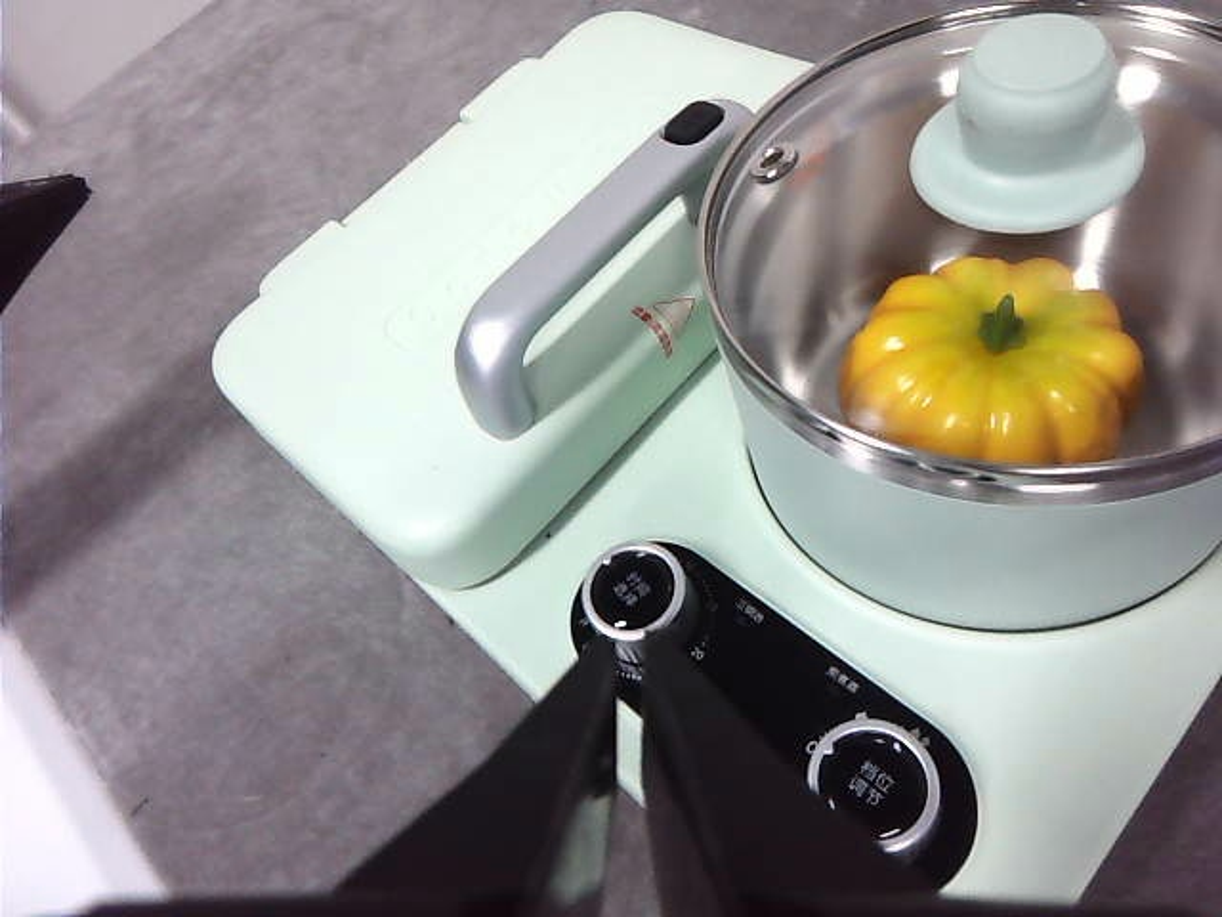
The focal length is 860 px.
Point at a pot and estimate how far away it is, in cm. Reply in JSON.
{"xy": [816, 218], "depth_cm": 26.3}
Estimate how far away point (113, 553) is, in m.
0.425
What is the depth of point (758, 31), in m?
0.528
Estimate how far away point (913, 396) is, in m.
0.237
